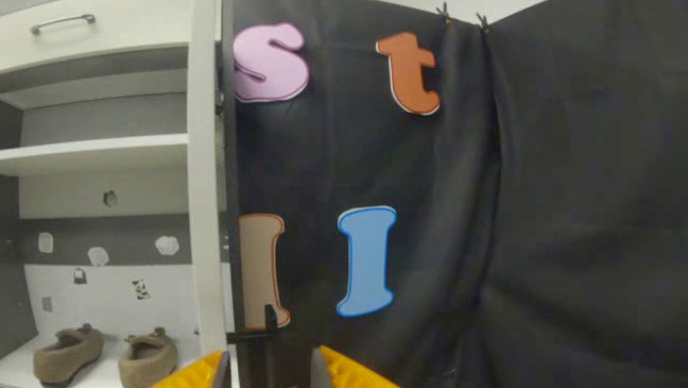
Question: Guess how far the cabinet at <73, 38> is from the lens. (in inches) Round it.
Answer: That's 13in.

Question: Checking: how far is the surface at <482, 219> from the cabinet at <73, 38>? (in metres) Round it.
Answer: Just about 1.00m.

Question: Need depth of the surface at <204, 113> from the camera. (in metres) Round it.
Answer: Its depth is about 0.16m.

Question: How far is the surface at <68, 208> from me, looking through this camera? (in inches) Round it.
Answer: Estimated at 22in.

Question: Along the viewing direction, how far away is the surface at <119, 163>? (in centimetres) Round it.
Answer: Maybe 50cm.

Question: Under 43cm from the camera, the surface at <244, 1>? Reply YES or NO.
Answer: NO

